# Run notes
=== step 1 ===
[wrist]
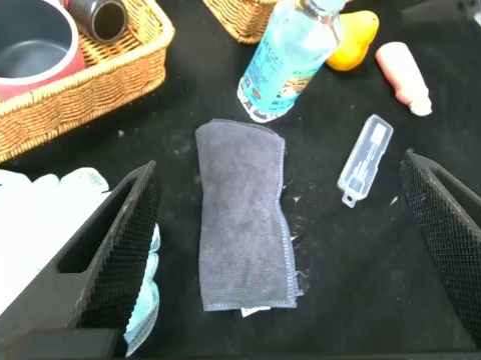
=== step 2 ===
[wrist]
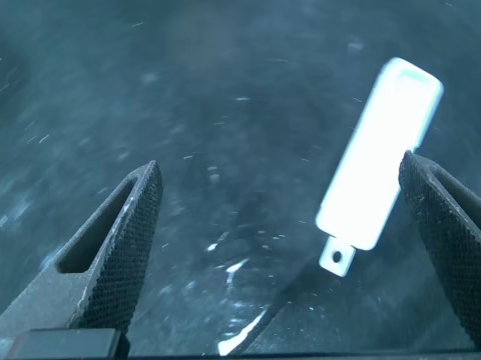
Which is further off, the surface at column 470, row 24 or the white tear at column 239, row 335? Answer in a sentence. It's the surface at column 470, row 24.
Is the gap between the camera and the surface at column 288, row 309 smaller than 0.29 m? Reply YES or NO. YES
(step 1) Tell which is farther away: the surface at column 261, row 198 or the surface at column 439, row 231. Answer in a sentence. The surface at column 261, row 198 is the more distant one.
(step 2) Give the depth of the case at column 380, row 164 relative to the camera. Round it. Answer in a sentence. I'd say 0.21 m.
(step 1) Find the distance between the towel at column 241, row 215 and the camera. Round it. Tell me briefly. About 0.30 m.
